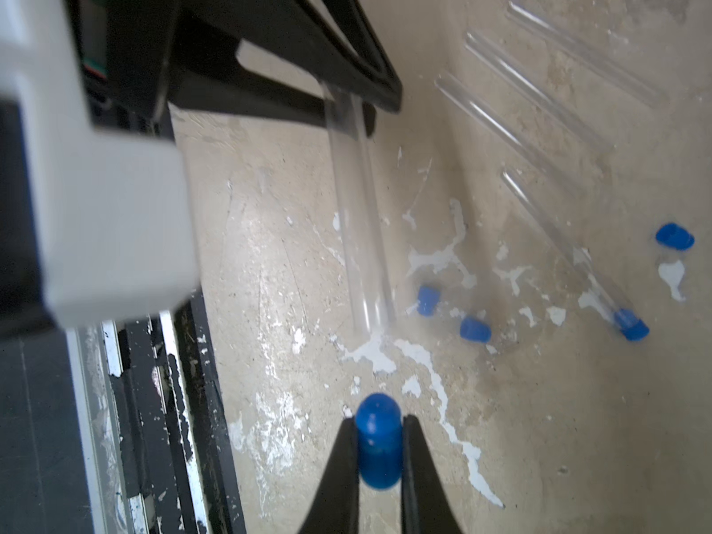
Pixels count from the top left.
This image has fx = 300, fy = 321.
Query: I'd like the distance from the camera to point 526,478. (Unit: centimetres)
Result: 22.4 centimetres
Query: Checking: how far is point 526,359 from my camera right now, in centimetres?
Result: 23.1 centimetres
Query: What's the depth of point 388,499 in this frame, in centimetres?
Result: 23.4 centimetres
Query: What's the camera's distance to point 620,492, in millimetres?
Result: 216 millimetres
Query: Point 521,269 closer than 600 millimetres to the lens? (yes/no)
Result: yes
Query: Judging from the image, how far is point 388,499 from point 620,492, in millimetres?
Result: 177 millimetres
